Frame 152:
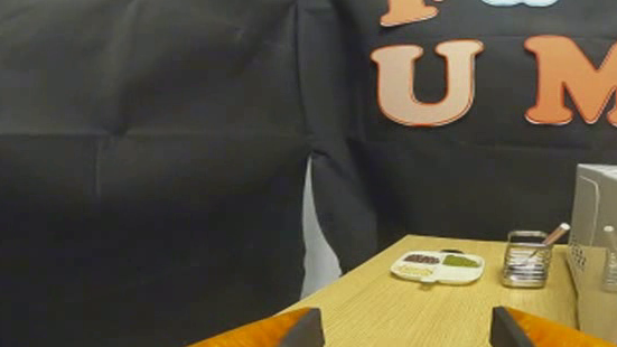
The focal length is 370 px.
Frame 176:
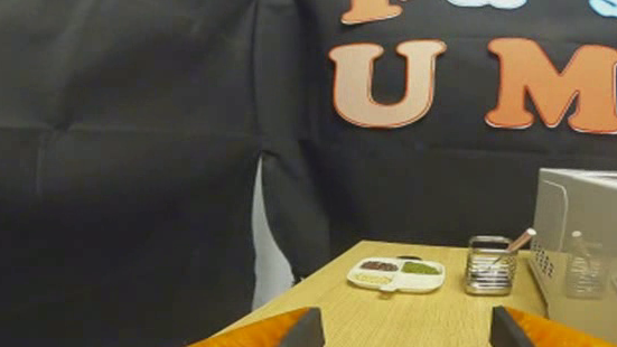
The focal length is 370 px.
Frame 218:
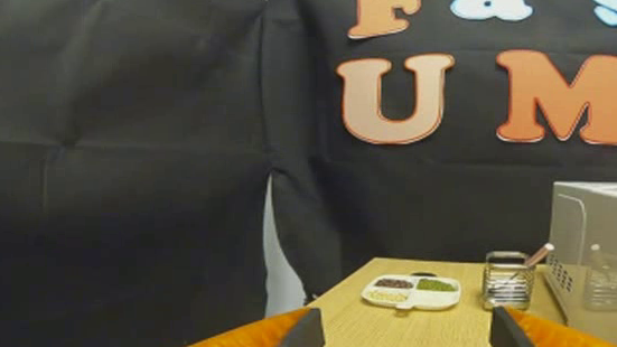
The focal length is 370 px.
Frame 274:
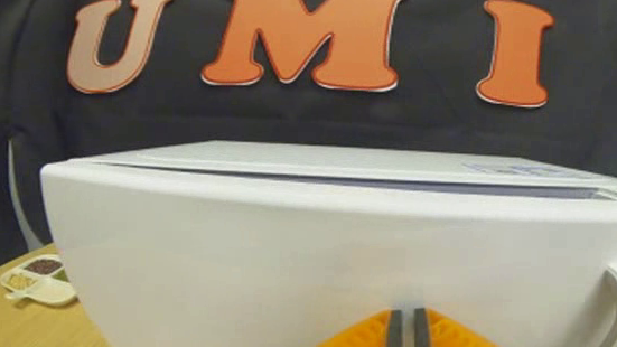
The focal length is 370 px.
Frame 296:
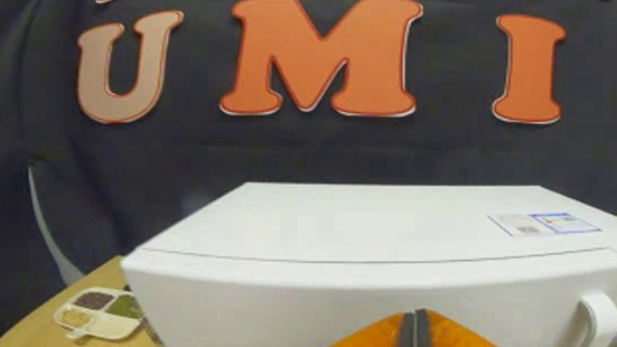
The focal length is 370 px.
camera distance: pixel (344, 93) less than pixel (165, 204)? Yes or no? Yes.
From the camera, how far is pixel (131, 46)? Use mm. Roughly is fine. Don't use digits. Seven hundred thirty-two millimetres.
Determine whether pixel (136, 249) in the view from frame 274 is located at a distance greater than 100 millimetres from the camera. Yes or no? Yes.
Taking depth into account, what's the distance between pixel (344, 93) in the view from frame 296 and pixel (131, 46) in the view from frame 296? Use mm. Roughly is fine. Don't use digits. Five hundred thirty-one millimetres.
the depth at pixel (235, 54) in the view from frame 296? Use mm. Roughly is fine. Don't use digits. Six hundred ninety-six millimetres.
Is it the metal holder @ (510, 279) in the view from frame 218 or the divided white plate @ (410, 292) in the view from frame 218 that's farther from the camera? The divided white plate.
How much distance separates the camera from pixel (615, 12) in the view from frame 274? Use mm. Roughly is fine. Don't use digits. Five hundred eighty-eight millimetres.
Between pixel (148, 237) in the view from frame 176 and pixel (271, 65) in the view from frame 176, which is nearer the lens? Pixel (148, 237) in the view from frame 176.
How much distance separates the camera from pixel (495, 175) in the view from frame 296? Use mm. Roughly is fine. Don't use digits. Six hundred sixty-seven millimetres.
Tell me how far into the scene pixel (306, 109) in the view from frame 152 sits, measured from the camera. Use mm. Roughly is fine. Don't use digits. One thousand two hundred five millimetres.
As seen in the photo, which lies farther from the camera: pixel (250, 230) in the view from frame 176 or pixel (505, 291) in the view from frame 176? Pixel (250, 230) in the view from frame 176.
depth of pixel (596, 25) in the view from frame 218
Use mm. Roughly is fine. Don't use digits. Six hundred eighty-nine millimetres.
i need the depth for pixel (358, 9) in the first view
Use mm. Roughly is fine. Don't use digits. One thousand one hundred six millimetres.
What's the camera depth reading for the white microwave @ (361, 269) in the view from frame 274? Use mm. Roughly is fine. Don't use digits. One hundred fifty-three millimetres.
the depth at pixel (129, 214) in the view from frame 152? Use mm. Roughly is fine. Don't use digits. Seven hundred sixteen millimetres.
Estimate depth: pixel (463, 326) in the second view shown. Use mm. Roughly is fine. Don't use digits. Three hundred ninety-four millimetres.
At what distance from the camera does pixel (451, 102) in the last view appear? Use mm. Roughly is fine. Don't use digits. Six hundred fifty-seven millimetres.
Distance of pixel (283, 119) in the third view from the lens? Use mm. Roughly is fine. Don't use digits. One thousand one hundred forty-three millimetres.
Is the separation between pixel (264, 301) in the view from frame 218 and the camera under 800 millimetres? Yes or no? No.
